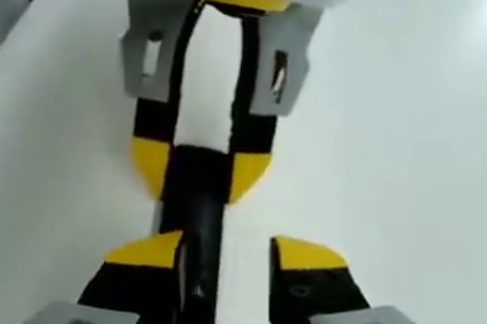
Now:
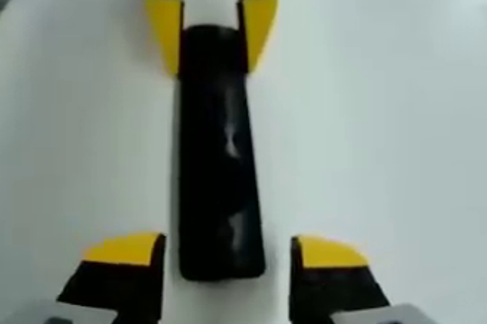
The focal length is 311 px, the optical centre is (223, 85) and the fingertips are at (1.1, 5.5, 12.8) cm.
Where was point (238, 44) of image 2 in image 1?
[224, 173]
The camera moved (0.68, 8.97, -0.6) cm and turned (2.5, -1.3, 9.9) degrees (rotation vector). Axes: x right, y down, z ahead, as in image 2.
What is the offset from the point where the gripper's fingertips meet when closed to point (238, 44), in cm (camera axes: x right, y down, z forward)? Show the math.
In image 1: (224, 173)
Lens distortion: small
Without the rotation = (224, 173) rotated by (-2.5, 1.3, -9.9) degrees = (248, 186)
Disparity in y = 186 - 44 = 142 px
Pixels from centre = 186 - 85 = 101 px
Depth = (focal length * move down - pixels from centre * move ahead) / disparity = (311 * 8.97 - 101 * (-0.6)) / 142 = (2789.67 - (-60.6)) / 142 = 2850.27 / 142 = 20.1 cm
Right of the camera = (x - centre x) * depth / focal length = (238 - 223) * 20.1 / 311 = 1.0 cm
Down from the camera = (y - centre y) * depth / focal length = (44 - 85) * 20.1 / 311 = -2.6 cm
Offset = (right, down, depth) - fingertips = (1.0, -2.6, 20.1) - (1.1, 5.5, 12.8) = (-0.1, -8.1, 7.3) cm
Between the fingers? no
